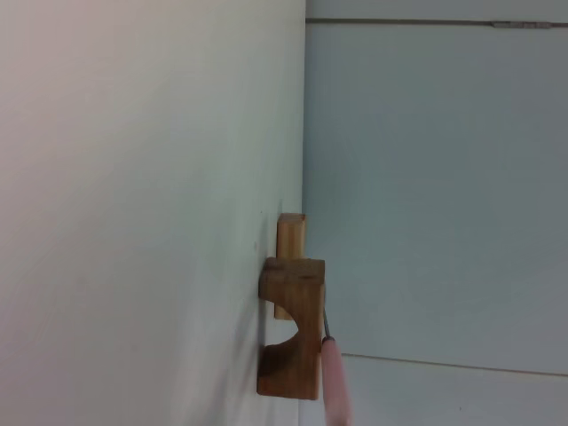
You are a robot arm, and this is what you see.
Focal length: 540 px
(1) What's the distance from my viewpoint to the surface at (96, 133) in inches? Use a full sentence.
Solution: The distance from the camera to the surface at (96, 133) is 2.9 inches.
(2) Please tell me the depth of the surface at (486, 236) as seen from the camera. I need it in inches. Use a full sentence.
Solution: By my estimate, the surface at (486, 236) is 22.2 inches from the camera.
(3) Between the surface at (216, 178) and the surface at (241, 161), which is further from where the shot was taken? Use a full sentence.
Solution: In this photo, of the surface at (241, 161) and the surface at (216, 178), the more distant one is the surface at (241, 161).
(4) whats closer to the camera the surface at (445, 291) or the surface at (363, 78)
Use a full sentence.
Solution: Of the surface at (445, 291) and the surface at (363, 78), the camera is closer to the surface at (363, 78).
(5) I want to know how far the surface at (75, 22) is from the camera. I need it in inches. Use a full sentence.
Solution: The range from the camera to the surface at (75, 22) is 2.6 inches.
